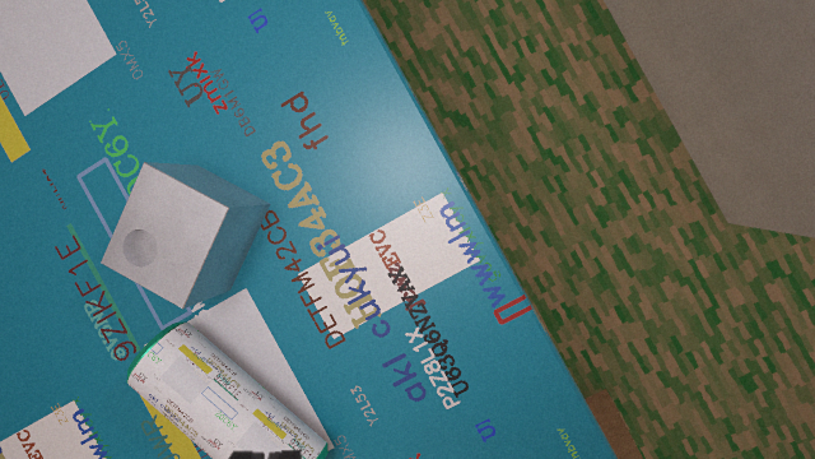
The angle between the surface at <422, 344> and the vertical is 90°.
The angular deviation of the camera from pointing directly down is 10°.
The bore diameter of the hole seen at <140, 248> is 0.023 metres.
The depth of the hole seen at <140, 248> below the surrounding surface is 0.008 metres.
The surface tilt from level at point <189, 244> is 0°.
